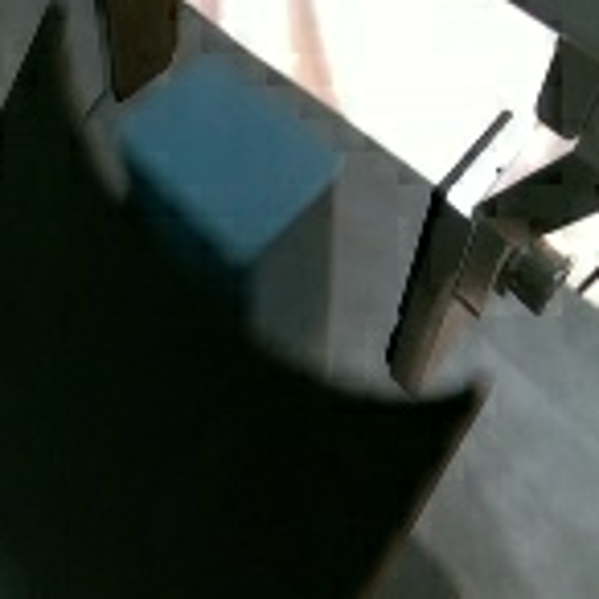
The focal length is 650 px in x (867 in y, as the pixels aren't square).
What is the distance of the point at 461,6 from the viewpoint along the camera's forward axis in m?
0.64

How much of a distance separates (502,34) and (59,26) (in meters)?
0.55

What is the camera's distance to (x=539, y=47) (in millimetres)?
608

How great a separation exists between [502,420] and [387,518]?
0.29 metres

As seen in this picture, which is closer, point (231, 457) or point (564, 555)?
point (231, 457)

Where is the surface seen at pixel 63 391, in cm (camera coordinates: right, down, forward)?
(-4.8, 1.4, 12.7)

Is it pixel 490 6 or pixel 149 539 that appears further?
pixel 490 6

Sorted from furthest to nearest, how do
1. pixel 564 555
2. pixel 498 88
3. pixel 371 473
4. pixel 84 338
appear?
pixel 498 88
pixel 564 555
pixel 84 338
pixel 371 473

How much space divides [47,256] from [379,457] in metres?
0.08

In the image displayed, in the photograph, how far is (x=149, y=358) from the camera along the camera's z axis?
0.391ft

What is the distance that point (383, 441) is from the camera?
0.10 meters

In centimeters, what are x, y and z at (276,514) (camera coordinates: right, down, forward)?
(-0.4, 2.6, 10.4)

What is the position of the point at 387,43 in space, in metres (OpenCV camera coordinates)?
(0.086, -0.191, 0.656)

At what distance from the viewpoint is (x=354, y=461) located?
10.0cm

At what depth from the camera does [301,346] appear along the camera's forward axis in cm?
13.8

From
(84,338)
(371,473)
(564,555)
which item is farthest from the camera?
(564,555)

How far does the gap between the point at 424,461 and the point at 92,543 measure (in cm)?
6.4

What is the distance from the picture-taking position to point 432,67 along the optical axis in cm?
64.0

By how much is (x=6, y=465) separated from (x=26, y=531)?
13 millimetres

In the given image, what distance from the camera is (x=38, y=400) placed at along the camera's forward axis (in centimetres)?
13.0

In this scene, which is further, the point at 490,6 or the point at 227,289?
the point at 490,6

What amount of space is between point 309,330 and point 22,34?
0.39 meters

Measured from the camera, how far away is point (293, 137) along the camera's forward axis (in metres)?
0.12
